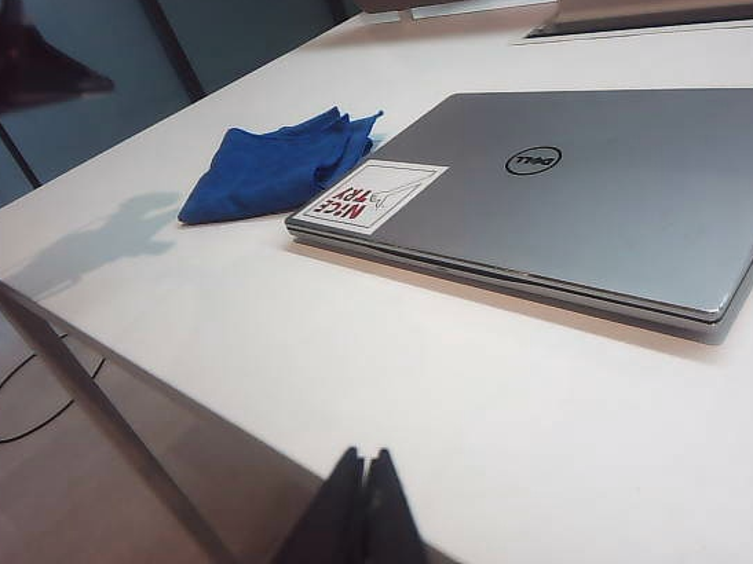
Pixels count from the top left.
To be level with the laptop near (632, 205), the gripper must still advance 25.7 centimetres.
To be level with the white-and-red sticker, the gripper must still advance 36.7 centimetres.
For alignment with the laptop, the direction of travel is right.
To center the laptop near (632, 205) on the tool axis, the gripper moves 12.2 centimetres right and 9.4 centimetres down.
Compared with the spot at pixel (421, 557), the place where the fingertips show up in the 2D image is higher.
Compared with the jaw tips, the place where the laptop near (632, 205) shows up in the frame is higher.
